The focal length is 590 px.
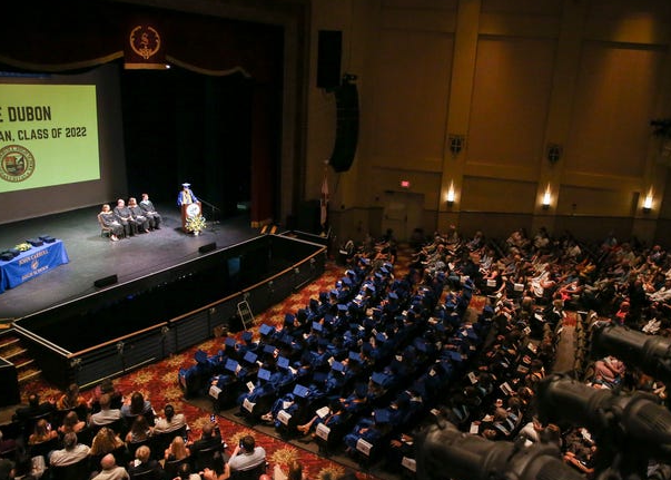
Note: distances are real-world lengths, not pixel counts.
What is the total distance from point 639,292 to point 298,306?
22.8ft

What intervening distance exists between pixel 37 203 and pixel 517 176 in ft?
43.7

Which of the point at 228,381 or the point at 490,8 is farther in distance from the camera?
the point at 490,8

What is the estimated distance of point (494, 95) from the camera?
1671 cm

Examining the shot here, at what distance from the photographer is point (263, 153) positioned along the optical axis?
53.5ft

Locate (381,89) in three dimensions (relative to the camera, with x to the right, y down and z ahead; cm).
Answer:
(132, -435, 1716)

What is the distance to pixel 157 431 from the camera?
7348mm

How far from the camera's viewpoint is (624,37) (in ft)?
51.4

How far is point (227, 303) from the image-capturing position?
1164cm

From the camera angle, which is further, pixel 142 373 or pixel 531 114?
pixel 531 114

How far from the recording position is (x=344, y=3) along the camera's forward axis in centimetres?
1569

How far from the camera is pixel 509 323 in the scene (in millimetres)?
10786

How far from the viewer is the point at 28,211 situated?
1569 centimetres

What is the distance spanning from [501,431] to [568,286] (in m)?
6.72

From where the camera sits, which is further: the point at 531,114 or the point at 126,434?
the point at 531,114

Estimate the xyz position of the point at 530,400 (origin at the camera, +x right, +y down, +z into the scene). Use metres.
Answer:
(2.68, 2.20, 8.20)

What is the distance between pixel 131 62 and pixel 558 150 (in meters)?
11.4

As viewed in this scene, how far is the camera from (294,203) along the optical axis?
17182 millimetres

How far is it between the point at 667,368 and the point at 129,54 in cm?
1132

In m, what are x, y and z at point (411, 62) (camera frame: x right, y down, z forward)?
(2.15, -5.03, 16.85)

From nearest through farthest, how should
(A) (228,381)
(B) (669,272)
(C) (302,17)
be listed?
(A) (228,381)
(B) (669,272)
(C) (302,17)

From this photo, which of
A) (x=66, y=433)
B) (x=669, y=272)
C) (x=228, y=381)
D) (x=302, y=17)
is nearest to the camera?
(x=66, y=433)

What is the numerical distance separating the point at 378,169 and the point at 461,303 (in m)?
7.12
